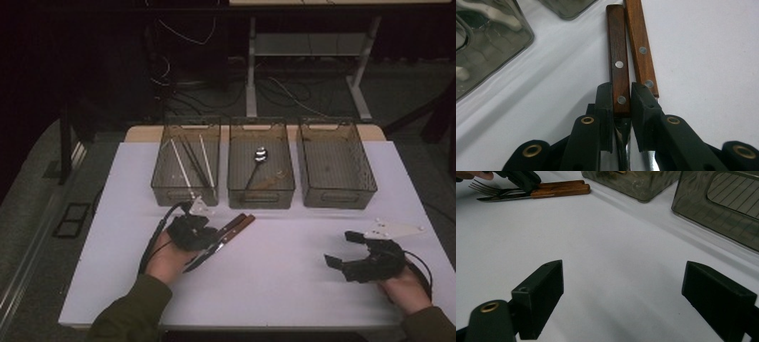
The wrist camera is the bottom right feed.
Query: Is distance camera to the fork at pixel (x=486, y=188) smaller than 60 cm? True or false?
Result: True.
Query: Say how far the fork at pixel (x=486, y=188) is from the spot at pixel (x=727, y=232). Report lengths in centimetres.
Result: 39.8 cm.
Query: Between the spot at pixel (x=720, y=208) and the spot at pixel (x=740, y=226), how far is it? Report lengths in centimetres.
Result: 2.5 cm.
